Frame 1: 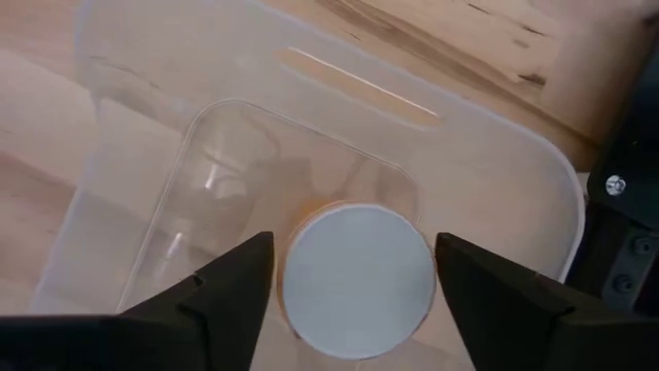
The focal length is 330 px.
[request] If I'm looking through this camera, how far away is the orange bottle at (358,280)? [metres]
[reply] Estimated at 0.093 metres.
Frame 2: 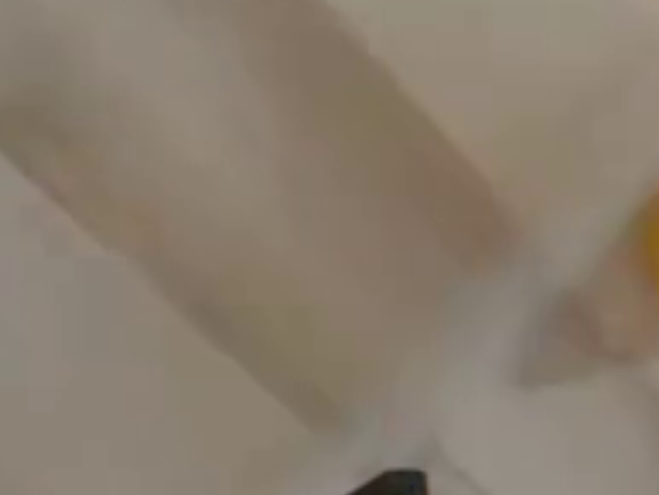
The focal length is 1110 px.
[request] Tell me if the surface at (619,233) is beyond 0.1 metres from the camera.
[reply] yep
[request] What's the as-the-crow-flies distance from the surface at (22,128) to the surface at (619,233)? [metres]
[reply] Looks like 0.092 metres.
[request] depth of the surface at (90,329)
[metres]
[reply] Around 0.180 metres.
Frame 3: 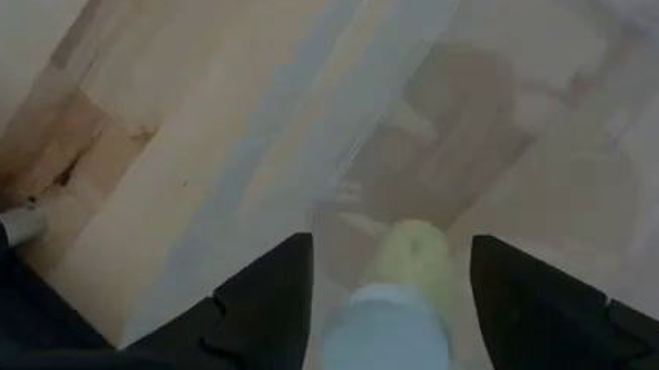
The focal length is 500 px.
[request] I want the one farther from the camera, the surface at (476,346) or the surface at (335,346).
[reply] The surface at (476,346) is further away.
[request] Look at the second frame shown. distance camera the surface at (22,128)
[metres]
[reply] Maybe 0.177 metres.
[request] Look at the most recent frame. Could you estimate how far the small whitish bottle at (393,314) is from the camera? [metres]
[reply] Its depth is about 0.093 metres.
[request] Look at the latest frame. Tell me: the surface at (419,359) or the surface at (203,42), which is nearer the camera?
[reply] Closer: the surface at (419,359)
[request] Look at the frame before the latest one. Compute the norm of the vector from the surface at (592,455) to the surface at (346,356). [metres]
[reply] It's about 0.045 metres.
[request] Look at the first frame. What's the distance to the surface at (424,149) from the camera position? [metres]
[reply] I'd estimate 0.167 metres.
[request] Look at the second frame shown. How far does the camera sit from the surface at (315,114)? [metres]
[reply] Roughly 0.176 metres.
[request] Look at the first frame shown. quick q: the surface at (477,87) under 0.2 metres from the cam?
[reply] yep
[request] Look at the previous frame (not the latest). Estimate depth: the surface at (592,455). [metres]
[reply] Roughly 0.182 metres from the viewpoint.
